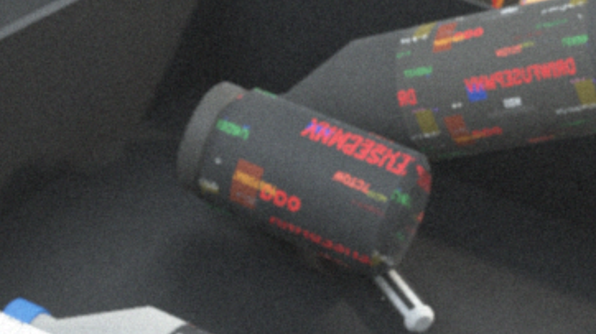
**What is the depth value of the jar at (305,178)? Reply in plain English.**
It's about 32.6 in away.

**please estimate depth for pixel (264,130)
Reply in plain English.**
Roughly 33.1 in.

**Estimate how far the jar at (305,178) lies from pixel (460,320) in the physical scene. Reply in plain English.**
The distance is about 4.8 in.

